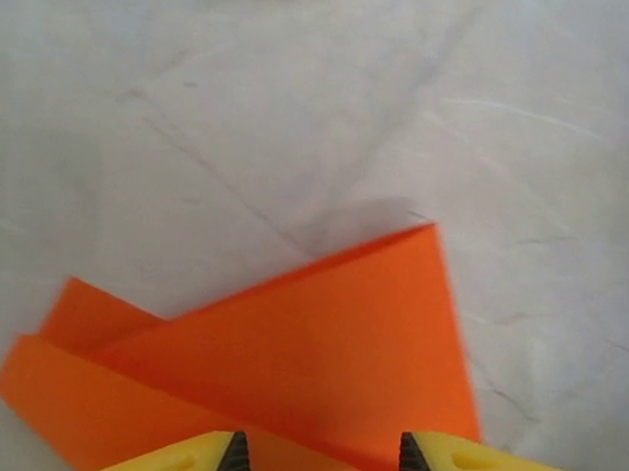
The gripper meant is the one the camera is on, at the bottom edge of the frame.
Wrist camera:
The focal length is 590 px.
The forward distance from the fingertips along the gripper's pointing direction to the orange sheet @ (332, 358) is twenty-two millimetres.
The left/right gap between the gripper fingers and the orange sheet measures two millimetres to the right.
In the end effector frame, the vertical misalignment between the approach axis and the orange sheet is four millimetres up.
